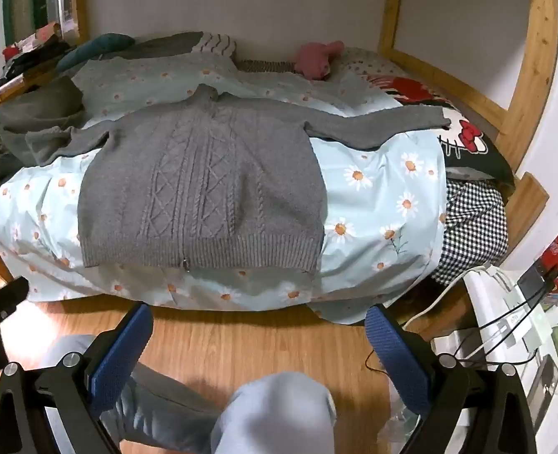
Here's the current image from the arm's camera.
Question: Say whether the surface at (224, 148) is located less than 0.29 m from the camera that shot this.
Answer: nope

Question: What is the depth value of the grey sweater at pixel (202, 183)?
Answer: approx. 0.463 m

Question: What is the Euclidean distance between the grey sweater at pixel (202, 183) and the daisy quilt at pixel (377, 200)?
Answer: approx. 0.332 m

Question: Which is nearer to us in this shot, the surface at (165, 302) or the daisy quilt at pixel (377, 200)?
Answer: the daisy quilt at pixel (377, 200)

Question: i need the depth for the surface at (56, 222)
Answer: approx. 0.407 m

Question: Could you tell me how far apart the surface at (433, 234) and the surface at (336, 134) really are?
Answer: approx. 0.315 m

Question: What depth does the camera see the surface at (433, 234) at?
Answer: approx. 0.464 m

